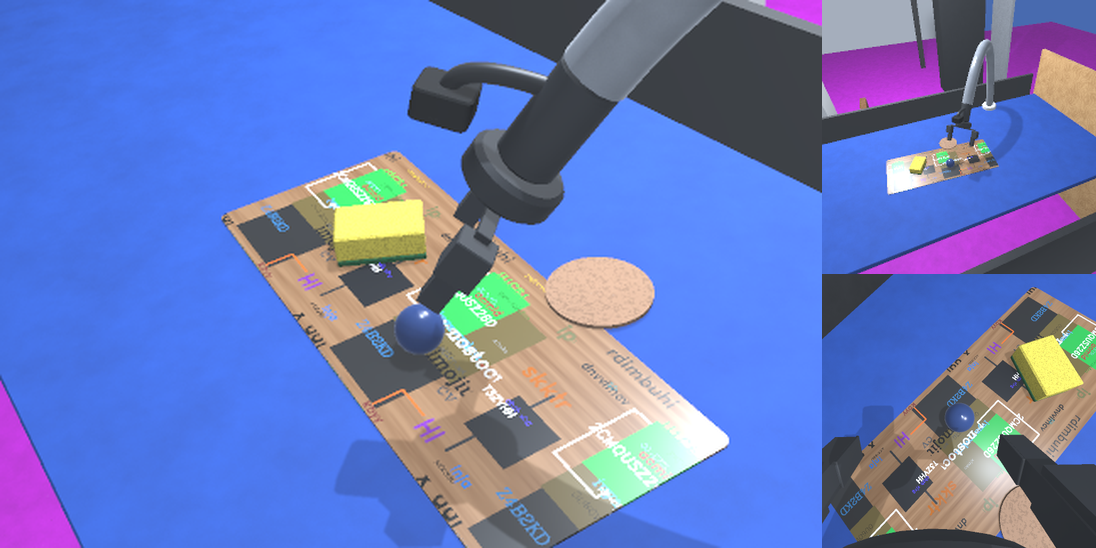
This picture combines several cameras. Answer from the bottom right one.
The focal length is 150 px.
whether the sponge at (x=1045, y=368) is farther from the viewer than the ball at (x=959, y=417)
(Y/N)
Y
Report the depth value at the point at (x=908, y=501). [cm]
21.0 centimeters
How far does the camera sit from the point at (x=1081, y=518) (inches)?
2.4 inches
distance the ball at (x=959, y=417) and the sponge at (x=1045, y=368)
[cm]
14.6 centimeters
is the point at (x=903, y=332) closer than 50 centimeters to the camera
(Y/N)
Y
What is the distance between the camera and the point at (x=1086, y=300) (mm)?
330 millimeters
